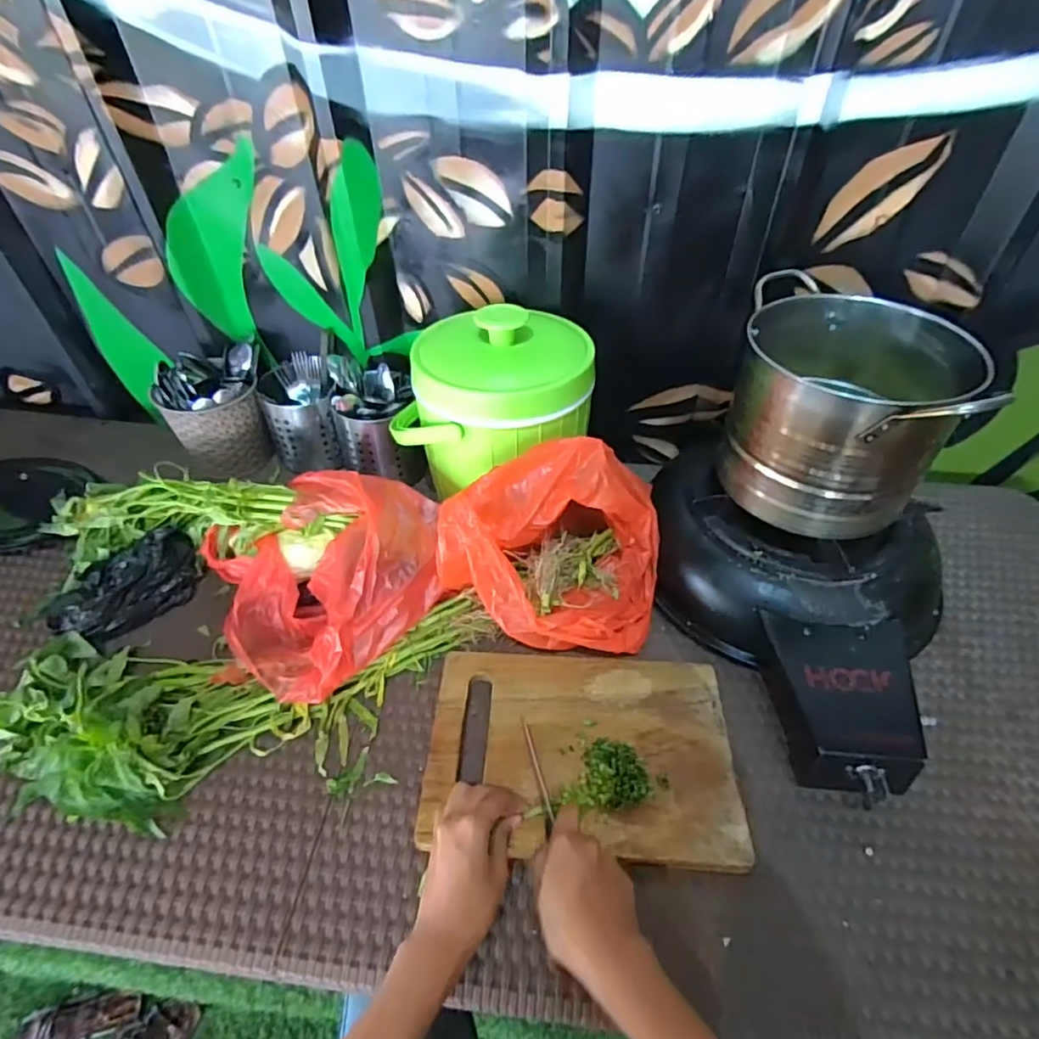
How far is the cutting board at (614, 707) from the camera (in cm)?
57.9
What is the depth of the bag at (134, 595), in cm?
70.7
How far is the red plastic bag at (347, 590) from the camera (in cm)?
67.6
